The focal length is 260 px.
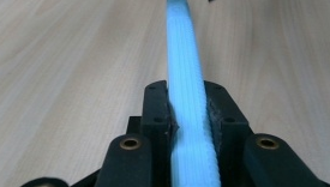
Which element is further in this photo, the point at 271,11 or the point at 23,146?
the point at 271,11

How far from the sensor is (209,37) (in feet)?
0.601

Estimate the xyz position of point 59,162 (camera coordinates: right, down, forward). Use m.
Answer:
(-0.054, 0.035, 0.134)

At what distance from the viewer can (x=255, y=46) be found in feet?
0.572

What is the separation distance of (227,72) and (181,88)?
7.6 cm

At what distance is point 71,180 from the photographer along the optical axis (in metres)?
0.119

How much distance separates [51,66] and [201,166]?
0.145 m

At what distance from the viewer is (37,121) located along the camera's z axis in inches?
5.94

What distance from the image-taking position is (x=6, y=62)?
0.187 meters

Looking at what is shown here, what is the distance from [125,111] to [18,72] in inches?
3.45

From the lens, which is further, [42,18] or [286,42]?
[42,18]

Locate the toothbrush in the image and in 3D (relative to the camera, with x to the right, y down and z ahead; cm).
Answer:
[190,114], at (0.8, 0.7, 8.5)

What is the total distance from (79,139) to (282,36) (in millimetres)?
147

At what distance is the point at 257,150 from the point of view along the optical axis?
0.217ft

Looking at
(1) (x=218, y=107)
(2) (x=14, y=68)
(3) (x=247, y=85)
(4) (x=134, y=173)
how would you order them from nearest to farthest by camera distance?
(4) (x=134, y=173) < (1) (x=218, y=107) < (3) (x=247, y=85) < (2) (x=14, y=68)

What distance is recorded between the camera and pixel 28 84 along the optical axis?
17.1 centimetres

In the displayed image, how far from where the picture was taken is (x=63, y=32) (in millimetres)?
202

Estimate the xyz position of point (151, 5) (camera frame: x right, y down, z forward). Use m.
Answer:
(-0.011, -0.074, 0.215)
